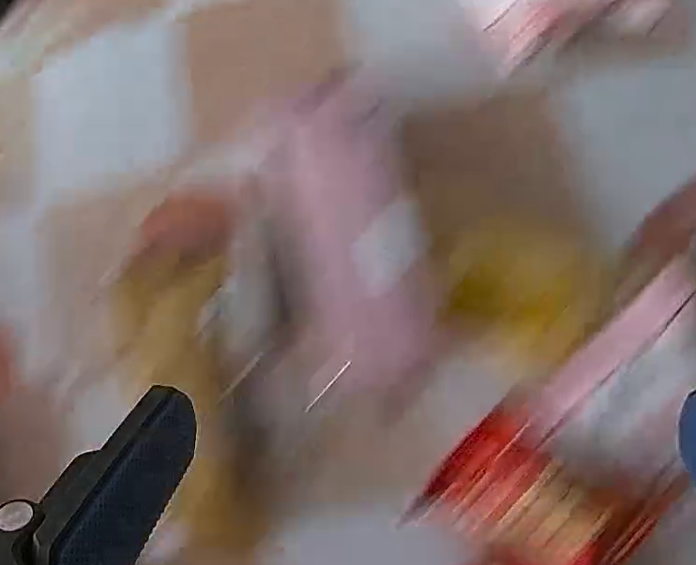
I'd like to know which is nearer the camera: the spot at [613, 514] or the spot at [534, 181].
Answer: spot at [613, 514]
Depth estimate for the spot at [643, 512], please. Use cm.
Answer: 15.7
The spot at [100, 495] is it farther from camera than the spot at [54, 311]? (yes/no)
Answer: no
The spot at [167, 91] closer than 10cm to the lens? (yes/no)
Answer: no
